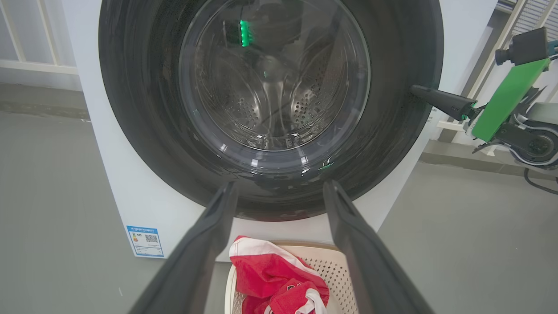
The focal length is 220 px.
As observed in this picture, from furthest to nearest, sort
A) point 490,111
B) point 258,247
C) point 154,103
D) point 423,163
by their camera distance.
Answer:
point 423,163
point 258,247
point 154,103
point 490,111

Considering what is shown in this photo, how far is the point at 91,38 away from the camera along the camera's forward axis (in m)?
0.308

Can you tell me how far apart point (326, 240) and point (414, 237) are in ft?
1.578

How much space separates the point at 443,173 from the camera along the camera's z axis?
132.2 centimetres

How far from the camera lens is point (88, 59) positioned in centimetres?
32.1

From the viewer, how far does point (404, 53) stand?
30.7 cm

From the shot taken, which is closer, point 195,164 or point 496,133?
point 496,133

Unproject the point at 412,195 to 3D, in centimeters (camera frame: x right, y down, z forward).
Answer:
(66.1, 19.1, 105.1)

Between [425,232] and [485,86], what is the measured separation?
4.247ft

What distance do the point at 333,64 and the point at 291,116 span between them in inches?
4.53

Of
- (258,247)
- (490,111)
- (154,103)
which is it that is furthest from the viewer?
(258,247)

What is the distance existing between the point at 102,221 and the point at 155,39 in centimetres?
63.4

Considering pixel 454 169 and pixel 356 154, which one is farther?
pixel 454 169

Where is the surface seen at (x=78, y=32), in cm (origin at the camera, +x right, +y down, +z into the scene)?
(-28.7, -17.9, 30.3)

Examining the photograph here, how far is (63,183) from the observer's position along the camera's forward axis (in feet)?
2.484

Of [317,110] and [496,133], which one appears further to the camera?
[317,110]

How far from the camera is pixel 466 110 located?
0.250 m

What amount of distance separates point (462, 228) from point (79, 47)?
4.294ft

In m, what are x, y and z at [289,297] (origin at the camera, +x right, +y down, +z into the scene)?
(0.020, 0.262, 0.387)

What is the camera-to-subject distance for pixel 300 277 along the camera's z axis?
19.83 inches

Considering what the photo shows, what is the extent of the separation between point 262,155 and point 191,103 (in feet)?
0.528

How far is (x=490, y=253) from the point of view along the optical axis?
774mm

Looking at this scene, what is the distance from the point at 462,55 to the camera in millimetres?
343
